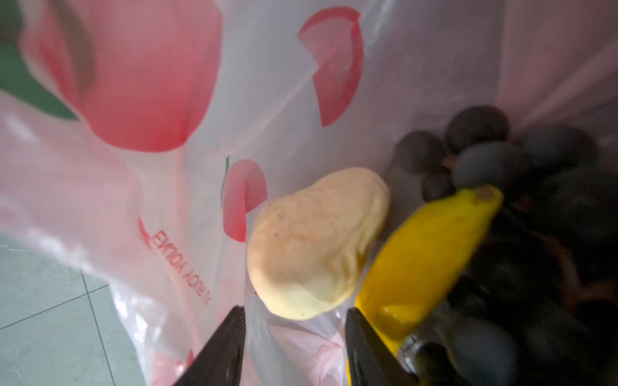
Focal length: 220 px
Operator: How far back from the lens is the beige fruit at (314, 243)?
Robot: 0.102 m
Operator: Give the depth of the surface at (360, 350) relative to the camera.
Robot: 0.072 m
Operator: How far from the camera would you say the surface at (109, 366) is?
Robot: 0.367 m
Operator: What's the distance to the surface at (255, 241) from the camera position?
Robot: 0.115 m
